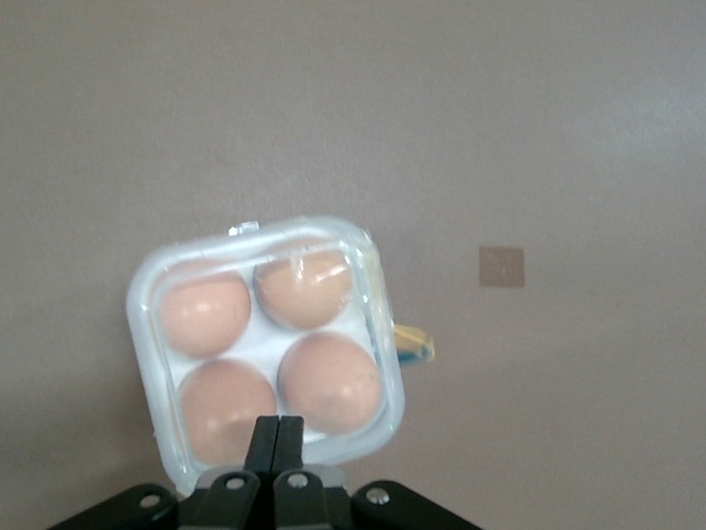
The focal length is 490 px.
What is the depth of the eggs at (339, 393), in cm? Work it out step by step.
Actual size ≈ 4.4 cm
Edges: (293, 347), (368, 422)
Size in pixels = √((368 − 293)² + (422 − 347)²) = 106 px
Distance from the camera = focal length × actual size / size in pixels = 490 × 4.4 / 106 = 20.3 cm
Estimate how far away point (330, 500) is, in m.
0.12
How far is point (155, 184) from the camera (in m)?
0.23
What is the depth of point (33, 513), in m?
0.21
